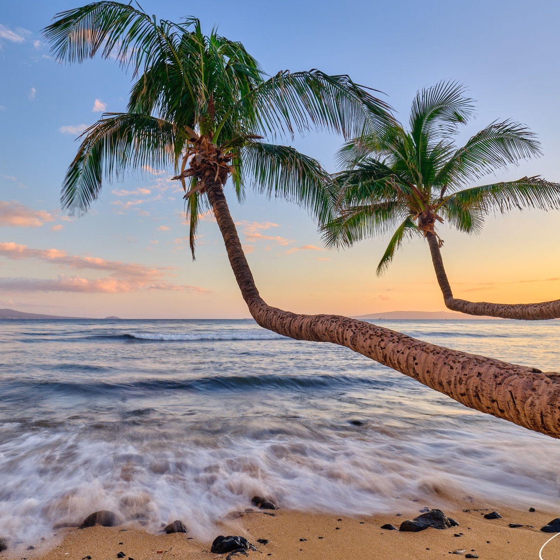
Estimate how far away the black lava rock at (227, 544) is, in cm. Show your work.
Edge pixels: (211, 544), (249, 545)
Real size: about 34.4 cm
Size in the image = sqrt((249 - 211)^2 + (545 - 544)^2) = 38 px
Focal length: about 390 px
Distance from the camera = focal length * real size / size in the image = 390 * 34.4 / 38 = 353.1 cm
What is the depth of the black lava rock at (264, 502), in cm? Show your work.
Edge pixels: (253, 496), (275, 509)
Real size: about 30.3 cm
Size in the image = sqrt((275 - 253)^2 + (509 - 496)^2) = 26 px
Distance from the camera = focal length * real size / size in the image = 390 * 30.3 / 26 = 454.5 cm
